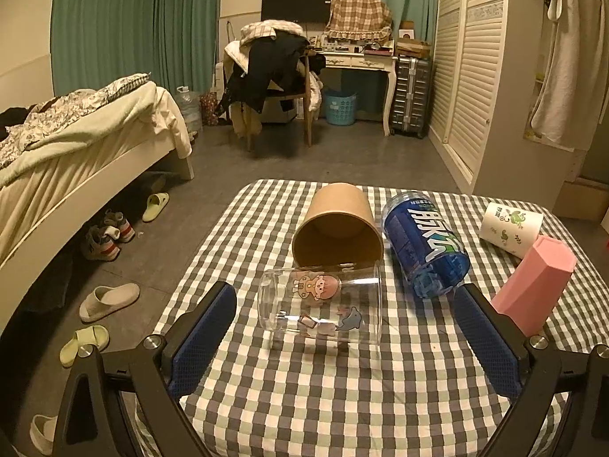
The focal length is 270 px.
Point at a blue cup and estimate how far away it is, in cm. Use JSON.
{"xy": [425, 244], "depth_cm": 24.6}
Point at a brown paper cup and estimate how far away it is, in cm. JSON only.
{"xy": [339, 230], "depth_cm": 31.0}
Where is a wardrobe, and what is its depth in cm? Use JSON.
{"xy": [487, 51], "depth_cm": 119.7}
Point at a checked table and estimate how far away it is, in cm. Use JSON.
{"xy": [354, 388], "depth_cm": 18.1}
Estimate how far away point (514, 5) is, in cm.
79.4
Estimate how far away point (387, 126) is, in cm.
234.4
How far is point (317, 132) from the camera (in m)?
2.349
